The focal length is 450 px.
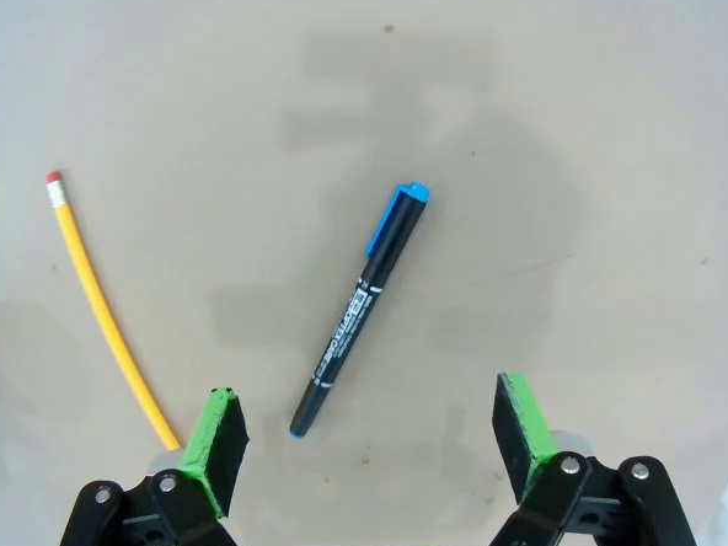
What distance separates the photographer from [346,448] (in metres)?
0.222

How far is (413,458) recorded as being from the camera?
0.224 m

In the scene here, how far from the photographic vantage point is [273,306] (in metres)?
0.198

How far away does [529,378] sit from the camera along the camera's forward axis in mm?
209

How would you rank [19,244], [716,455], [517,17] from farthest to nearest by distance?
[716,455], [19,244], [517,17]

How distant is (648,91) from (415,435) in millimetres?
206

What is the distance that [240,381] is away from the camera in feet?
0.689

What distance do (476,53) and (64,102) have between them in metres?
0.187

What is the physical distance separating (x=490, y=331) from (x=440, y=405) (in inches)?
1.79

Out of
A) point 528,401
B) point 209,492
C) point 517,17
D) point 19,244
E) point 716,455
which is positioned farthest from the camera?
point 716,455

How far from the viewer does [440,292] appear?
0.195 m

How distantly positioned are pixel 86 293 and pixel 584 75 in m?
0.256

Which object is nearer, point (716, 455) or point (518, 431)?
point (518, 431)

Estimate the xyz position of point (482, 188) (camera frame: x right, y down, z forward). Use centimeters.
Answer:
(5.0, -3.6, 18.1)

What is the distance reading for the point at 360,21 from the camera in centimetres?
16.0

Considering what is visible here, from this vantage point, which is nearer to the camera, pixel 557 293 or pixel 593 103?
pixel 593 103

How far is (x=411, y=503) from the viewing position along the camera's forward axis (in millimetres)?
236

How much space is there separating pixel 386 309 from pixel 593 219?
0.340 feet

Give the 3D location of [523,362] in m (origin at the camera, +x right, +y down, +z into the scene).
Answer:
(0.078, 0.043, 0.206)

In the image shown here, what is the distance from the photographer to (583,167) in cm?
17.7

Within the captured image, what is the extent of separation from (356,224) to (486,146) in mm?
64

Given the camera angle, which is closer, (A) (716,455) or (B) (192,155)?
(B) (192,155)

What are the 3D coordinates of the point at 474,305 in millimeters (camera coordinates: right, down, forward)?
(50, 15, 197)
